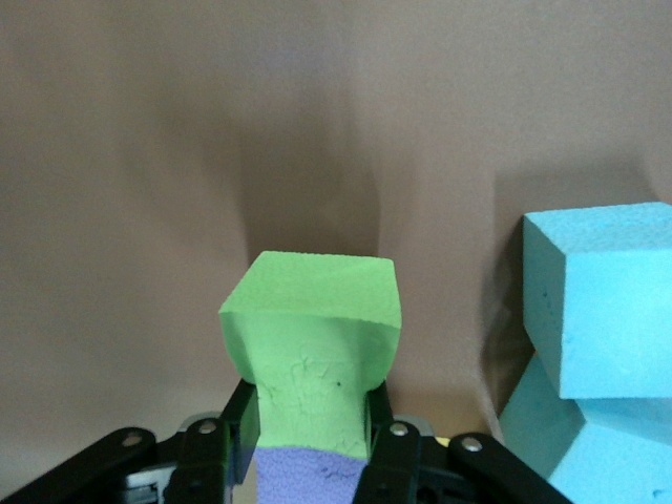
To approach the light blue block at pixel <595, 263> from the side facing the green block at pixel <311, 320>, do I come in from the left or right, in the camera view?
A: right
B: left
B
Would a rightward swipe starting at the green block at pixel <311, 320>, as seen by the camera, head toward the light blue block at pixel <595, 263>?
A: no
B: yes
B
